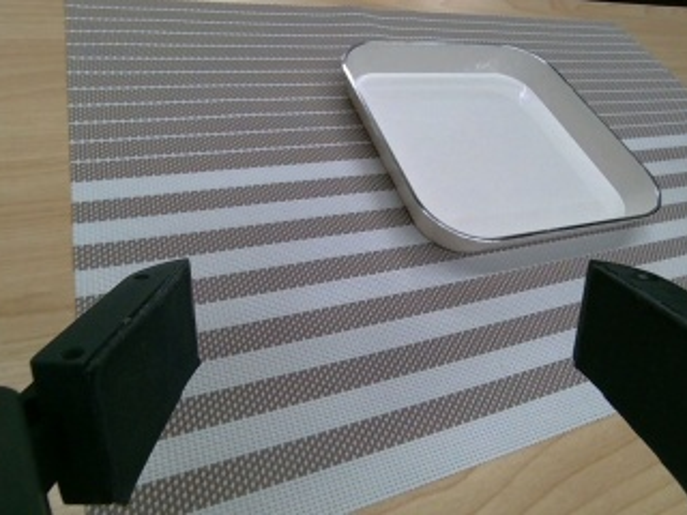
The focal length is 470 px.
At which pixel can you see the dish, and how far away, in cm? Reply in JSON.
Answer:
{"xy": [497, 140], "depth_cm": 27.5}

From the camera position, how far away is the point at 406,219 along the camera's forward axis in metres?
0.22

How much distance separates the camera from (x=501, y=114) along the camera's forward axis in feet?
0.95

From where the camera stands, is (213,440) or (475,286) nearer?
(213,440)

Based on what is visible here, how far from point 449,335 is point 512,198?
9.7 cm

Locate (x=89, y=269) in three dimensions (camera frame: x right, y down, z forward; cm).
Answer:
(-9.5, 0.4, 17.3)

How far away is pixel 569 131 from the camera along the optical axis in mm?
293

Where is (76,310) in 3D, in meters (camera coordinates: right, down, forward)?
(-0.094, 0.018, 0.163)

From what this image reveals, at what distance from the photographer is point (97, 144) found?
20.8cm

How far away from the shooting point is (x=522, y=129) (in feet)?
0.94

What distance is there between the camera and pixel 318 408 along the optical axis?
16.2 centimetres

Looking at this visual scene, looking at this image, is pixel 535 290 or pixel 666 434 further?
pixel 535 290

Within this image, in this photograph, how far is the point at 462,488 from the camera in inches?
6.20

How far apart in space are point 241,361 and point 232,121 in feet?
0.42

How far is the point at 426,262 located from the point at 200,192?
0.10m

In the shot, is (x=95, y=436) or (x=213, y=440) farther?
(x=213, y=440)

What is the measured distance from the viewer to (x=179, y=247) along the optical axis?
18.7 centimetres

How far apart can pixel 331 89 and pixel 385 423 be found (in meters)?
0.19
